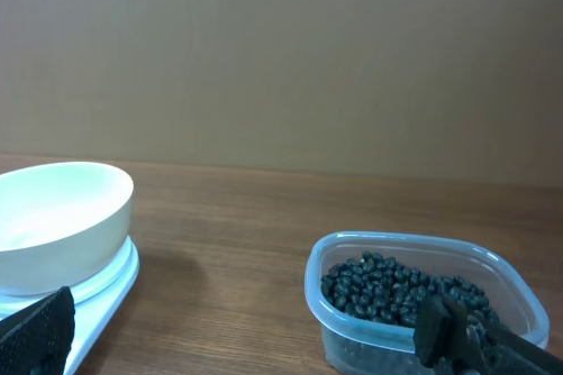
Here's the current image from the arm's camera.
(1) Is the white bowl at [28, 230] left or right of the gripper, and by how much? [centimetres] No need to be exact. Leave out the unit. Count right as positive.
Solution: -24
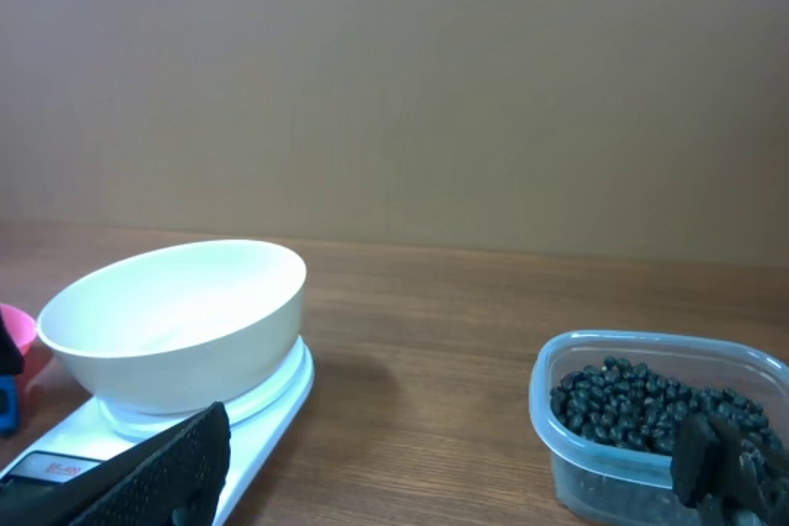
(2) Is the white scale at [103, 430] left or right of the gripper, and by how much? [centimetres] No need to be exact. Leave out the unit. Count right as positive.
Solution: -24
